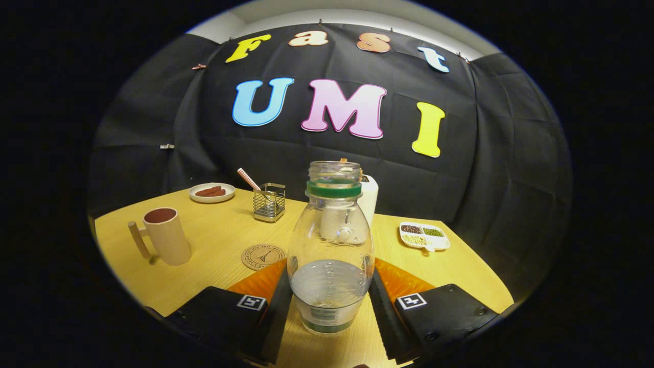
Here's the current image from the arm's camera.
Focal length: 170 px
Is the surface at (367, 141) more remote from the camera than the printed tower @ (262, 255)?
yes

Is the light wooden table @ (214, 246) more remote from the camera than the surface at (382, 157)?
no

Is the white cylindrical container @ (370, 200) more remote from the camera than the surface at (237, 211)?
no

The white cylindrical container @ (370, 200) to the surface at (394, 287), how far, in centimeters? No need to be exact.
28

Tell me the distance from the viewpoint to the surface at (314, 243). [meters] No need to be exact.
0.09

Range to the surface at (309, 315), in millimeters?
101

